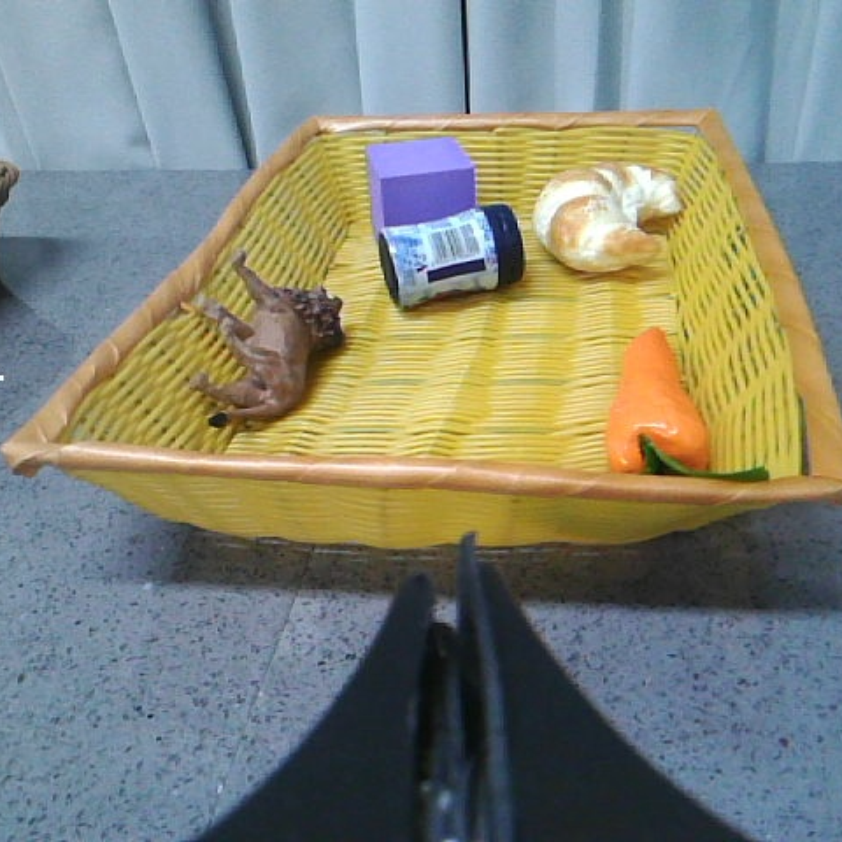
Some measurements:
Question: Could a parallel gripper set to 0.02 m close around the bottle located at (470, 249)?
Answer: No

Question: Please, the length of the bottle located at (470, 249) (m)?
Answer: 0.081 m

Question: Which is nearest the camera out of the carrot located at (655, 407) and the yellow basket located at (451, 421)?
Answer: The carrot

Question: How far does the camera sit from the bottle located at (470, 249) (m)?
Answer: 0.488 m

